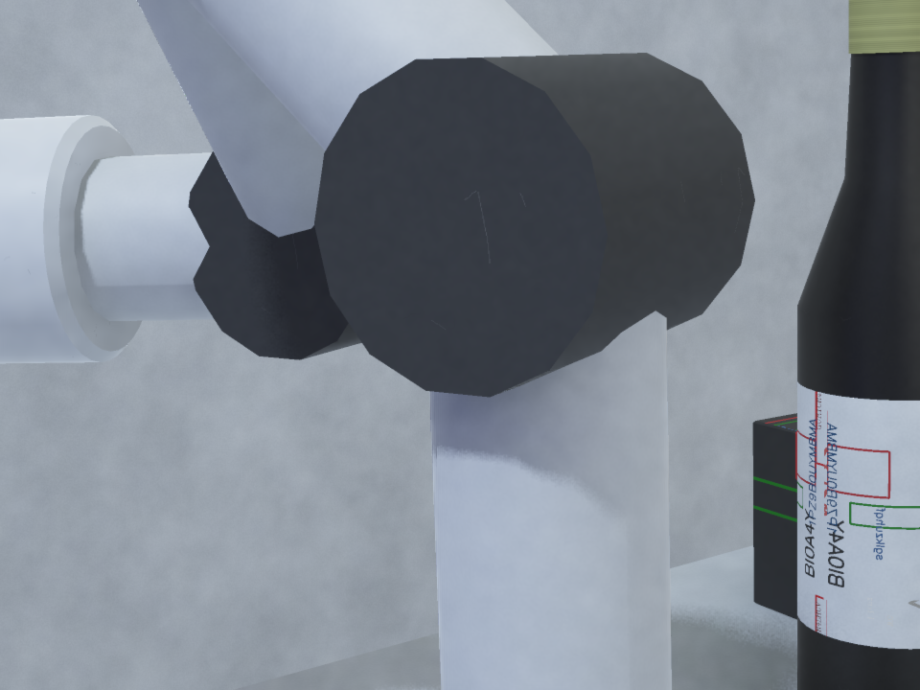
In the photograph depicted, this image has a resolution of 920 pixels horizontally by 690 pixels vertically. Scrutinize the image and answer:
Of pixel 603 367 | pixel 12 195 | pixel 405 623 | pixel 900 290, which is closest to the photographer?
pixel 603 367

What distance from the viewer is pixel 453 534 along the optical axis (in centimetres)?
31.1

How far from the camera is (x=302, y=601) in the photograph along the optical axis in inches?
36.88

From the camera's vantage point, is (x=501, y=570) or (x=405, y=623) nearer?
(x=501, y=570)

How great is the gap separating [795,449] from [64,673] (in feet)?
1.426

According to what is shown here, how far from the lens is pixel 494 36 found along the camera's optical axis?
11.89 inches

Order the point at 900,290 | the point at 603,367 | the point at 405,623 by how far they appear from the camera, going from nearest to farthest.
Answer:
the point at 603,367 < the point at 900,290 < the point at 405,623

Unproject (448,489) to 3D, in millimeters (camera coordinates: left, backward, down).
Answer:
(2, -310, 28)

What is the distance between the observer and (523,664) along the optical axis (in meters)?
0.304

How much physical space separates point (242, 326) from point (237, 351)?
470 mm

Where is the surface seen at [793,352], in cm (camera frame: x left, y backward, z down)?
(-23.7, -115.3, 0.5)

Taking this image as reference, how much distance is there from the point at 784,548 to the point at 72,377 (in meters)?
0.394

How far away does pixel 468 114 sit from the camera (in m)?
0.280

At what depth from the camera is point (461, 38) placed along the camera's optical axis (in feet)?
0.982

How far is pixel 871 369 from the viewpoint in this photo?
1.541 feet

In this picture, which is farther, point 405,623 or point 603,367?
point 405,623

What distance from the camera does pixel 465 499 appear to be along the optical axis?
0.306 m

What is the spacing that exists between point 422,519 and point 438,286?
2.300 feet

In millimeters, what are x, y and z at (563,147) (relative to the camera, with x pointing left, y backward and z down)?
(-17, -271, -33)

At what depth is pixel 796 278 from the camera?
1.146 meters

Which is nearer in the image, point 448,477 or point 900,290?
point 448,477

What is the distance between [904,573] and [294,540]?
0.507 metres

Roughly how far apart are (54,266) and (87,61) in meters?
0.422
